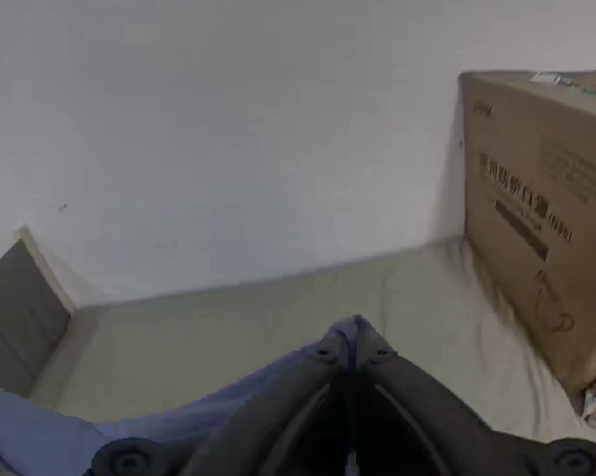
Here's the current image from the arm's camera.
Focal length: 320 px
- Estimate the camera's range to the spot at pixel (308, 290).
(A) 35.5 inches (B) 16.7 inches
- A
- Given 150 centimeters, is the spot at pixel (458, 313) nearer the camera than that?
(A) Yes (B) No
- A
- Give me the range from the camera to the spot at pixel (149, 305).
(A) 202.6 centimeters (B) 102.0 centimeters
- B
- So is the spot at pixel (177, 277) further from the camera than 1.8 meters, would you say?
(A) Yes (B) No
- B
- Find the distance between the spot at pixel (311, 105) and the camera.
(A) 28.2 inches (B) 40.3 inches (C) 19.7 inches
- A
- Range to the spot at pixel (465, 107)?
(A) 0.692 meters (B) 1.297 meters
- A
